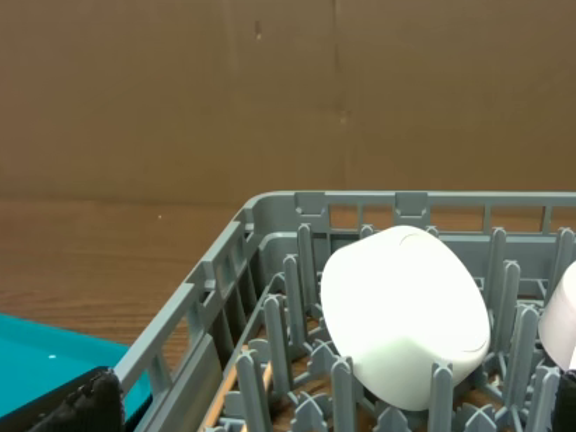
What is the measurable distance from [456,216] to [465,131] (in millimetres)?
180

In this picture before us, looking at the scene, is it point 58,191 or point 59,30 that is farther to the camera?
point 58,191

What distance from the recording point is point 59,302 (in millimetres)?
504

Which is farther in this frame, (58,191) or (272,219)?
(58,191)

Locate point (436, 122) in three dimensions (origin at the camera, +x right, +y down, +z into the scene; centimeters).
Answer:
(19.1, -12.0, 57.0)

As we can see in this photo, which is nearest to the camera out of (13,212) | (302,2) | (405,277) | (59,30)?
(405,277)

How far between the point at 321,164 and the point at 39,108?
1.483 feet

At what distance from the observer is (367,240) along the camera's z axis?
0.298m

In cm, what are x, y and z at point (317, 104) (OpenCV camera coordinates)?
(4.1, -14.8, 60.8)

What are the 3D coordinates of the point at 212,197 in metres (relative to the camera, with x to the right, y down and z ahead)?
(-0.113, -0.029, 0.716)

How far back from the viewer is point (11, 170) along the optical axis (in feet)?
2.681

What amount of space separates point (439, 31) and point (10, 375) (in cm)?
55.6

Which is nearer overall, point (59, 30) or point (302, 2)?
point (302, 2)

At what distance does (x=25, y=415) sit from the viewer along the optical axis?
74mm

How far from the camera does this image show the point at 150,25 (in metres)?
0.637

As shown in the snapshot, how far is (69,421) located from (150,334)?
0.187 metres

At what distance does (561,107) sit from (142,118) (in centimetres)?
57.1

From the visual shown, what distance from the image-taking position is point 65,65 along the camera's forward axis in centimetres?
70.3

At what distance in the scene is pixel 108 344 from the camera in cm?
40.3

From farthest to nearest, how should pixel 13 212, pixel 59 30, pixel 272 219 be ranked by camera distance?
pixel 13 212, pixel 59 30, pixel 272 219

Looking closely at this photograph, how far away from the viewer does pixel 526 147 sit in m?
0.548

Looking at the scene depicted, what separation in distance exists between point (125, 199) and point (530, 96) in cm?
61.7

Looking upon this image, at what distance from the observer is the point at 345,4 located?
55.0cm
